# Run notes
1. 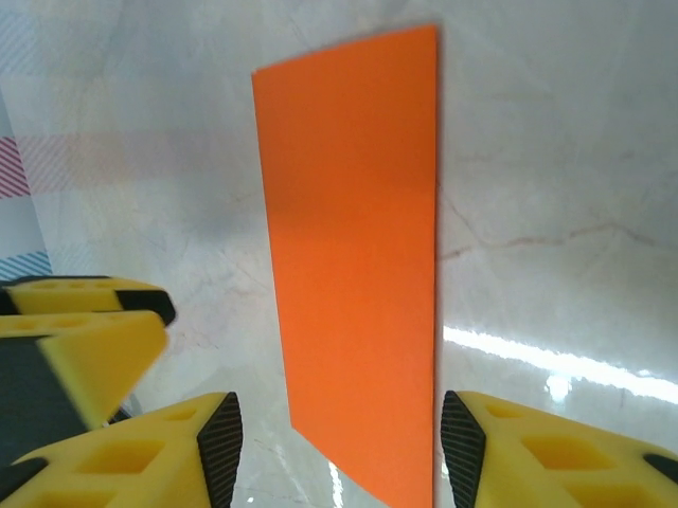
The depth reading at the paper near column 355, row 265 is 171 mm.
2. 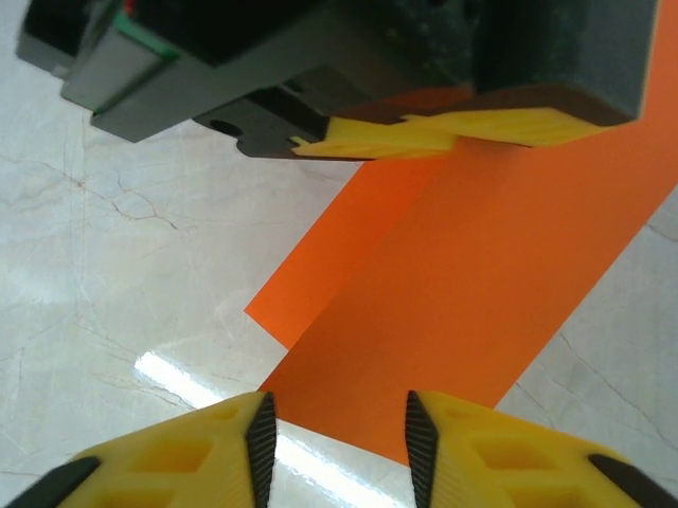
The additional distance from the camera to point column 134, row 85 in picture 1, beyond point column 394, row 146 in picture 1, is 130 mm.
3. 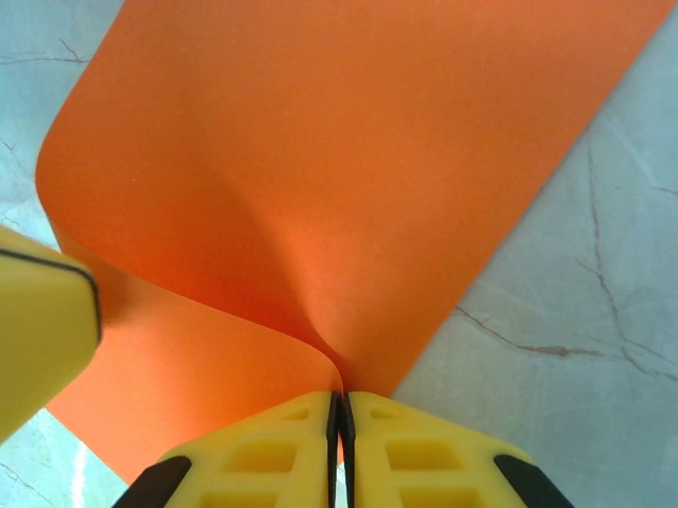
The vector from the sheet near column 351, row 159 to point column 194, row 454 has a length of 57 mm.
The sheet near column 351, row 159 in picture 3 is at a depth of 79 mm.
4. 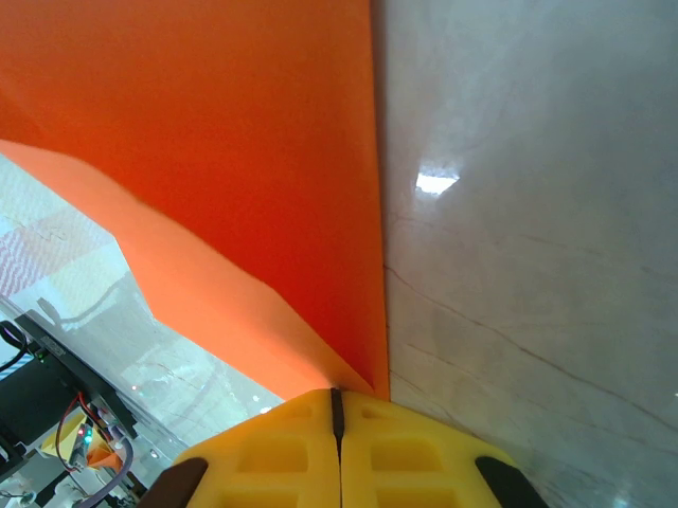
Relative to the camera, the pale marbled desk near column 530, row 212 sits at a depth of 43 mm.
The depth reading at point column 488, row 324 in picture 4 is 55 mm.
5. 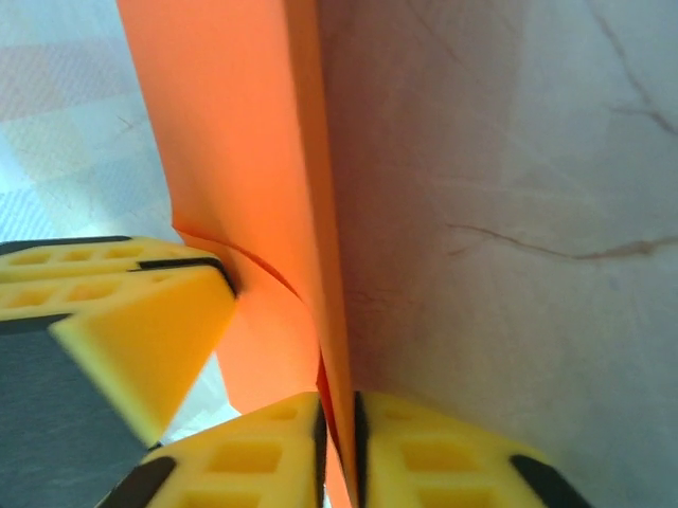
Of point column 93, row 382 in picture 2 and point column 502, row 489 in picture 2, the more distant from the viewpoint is point column 93, row 382 in picture 2.
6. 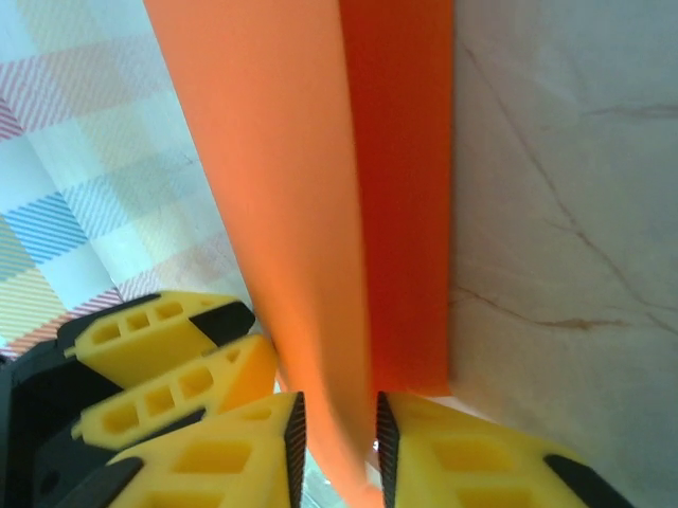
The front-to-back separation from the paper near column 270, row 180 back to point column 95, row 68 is 79 mm.
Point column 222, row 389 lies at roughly 127 mm from the camera.
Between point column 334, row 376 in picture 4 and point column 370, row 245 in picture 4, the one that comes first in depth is point column 370, row 245 in picture 4.
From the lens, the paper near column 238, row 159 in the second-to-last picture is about 88 mm away.
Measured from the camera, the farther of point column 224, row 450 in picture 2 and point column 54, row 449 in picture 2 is point column 54, row 449 in picture 2.
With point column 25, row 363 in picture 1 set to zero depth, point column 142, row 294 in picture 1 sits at 57 mm.
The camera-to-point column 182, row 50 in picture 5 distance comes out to 86 mm.
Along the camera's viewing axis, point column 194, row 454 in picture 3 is 63 mm out.
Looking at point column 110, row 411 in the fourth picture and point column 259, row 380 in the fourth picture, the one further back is point column 110, row 411 in the fourth picture.
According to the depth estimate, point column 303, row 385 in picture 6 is 142 mm from the camera.
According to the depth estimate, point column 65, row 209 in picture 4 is 142 mm from the camera.
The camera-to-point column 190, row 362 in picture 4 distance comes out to 153 mm.
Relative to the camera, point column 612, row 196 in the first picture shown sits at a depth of 103 mm.
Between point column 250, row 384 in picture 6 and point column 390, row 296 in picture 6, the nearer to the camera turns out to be point column 390, row 296 in picture 6.
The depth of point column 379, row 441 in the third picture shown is 66 mm.
